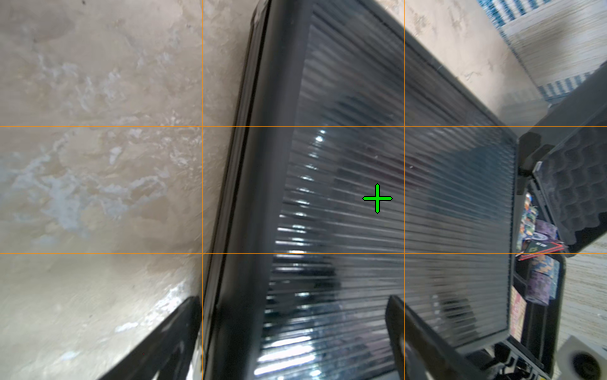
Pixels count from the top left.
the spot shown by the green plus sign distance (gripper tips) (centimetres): 7.2
